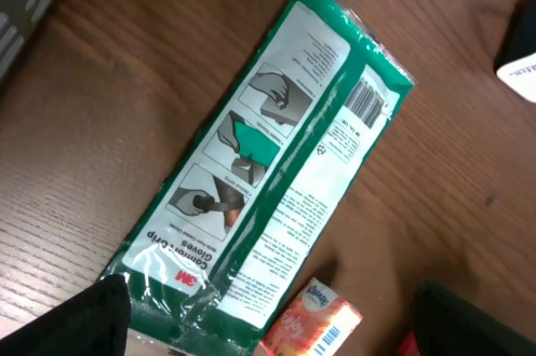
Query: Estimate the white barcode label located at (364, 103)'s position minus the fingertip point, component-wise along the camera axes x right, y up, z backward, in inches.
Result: 3.2, 3.8, -8.3
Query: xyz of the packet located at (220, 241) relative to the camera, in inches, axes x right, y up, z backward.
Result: -1.6, -2.0, -10.5
